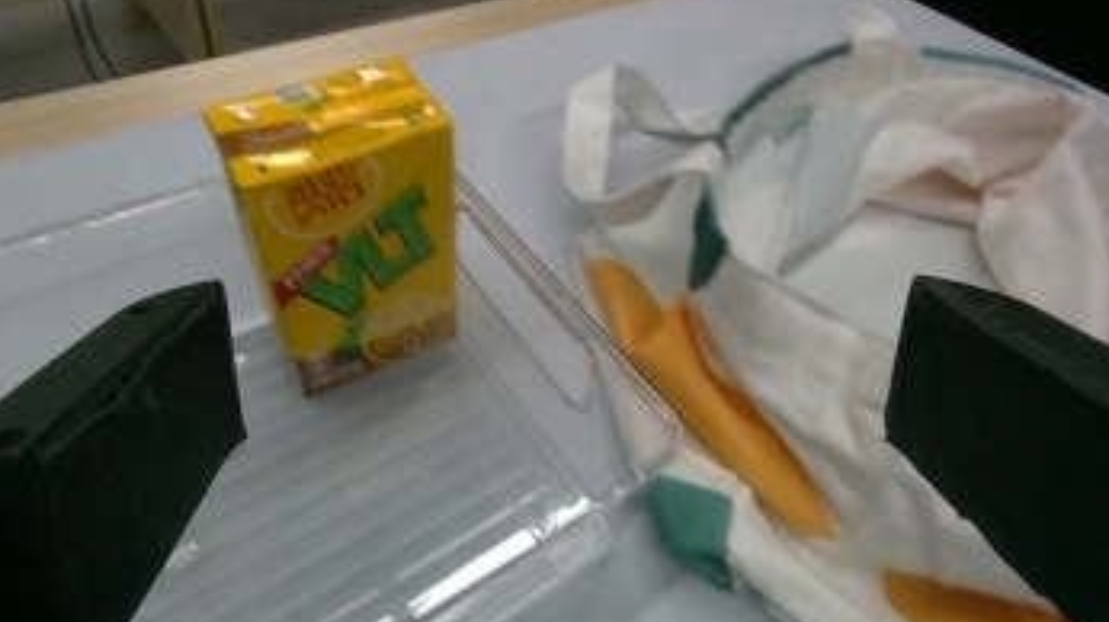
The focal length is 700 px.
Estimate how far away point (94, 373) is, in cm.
6.9
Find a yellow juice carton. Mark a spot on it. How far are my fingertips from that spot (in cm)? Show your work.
Where the fingertips would meet: pixel (553, 306), depth ≈ 11.4 cm
Yellow juice carton: pixel (344, 242), depth ≈ 21.7 cm
Forward = object depth − fingertip depth = 21.7 − 11.4 = 10.3 cm
Right of the fingertips ≈ -5.6 cm
Down from the fingertips ≈ -1.3 cm
Total distance = √(forward² + right² + down²) = √(10.3² + (-5.6)² + (-1.3)²) = 11.8 cm
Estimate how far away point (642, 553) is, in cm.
23.9
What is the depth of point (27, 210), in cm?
32.1
